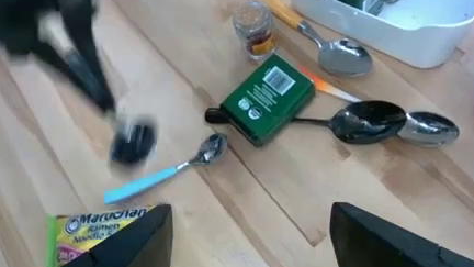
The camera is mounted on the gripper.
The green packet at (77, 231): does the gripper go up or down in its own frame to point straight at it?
Down
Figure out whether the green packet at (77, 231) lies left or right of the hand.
Left
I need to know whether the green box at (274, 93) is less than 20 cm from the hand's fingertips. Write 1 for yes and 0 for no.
0
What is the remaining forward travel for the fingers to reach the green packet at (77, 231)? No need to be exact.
23 cm
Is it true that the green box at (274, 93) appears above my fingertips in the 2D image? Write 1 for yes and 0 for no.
1
